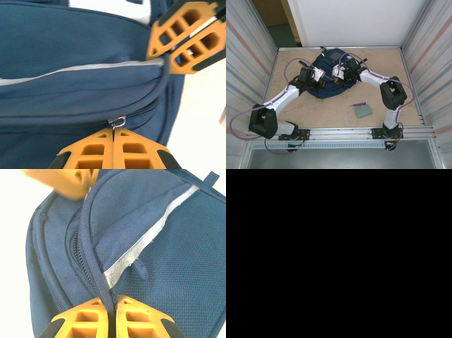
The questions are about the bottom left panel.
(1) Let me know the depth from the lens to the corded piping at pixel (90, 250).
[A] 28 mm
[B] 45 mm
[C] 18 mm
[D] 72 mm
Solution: [D]
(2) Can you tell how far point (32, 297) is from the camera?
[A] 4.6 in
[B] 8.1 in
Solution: [A]
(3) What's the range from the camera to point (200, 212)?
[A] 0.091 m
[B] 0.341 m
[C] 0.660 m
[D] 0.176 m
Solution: [D]
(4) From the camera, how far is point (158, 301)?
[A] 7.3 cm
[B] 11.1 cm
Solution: [B]
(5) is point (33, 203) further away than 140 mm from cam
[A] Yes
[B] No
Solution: [A]
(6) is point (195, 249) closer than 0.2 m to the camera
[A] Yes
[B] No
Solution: [A]
